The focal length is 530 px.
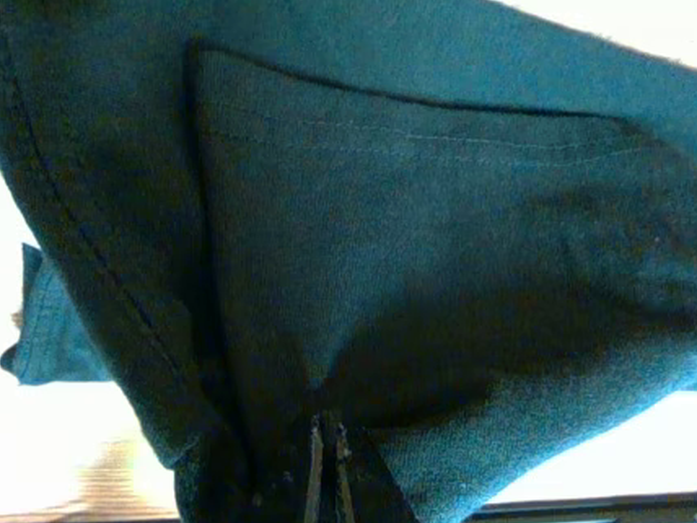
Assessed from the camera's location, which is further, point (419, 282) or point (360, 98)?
point (419, 282)

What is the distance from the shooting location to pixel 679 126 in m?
0.197

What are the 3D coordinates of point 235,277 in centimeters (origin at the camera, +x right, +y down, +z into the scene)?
(-3.6, 0.5, 16.5)

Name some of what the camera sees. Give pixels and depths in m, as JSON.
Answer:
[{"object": "dark cloth", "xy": [461, 254], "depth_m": 0.193}]

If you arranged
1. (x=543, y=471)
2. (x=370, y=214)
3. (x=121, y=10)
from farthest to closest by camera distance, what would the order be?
1. (x=543, y=471)
2. (x=370, y=214)
3. (x=121, y=10)

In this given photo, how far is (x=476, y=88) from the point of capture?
17.3 centimetres

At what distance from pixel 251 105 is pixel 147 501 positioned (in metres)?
0.311

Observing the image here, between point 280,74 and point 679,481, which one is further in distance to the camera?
point 679,481

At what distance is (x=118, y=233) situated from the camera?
0.154 m

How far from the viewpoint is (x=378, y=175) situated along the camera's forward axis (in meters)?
0.175

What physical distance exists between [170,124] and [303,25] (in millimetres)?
49

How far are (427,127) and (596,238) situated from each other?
0.265ft

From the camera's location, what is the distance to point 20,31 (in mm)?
132

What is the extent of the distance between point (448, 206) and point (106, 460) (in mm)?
260

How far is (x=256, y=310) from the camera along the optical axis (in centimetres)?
16.6

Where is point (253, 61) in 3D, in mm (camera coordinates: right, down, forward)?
(-28, -59, 154)

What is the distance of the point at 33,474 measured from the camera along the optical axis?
313mm

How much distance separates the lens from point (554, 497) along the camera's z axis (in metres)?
0.462
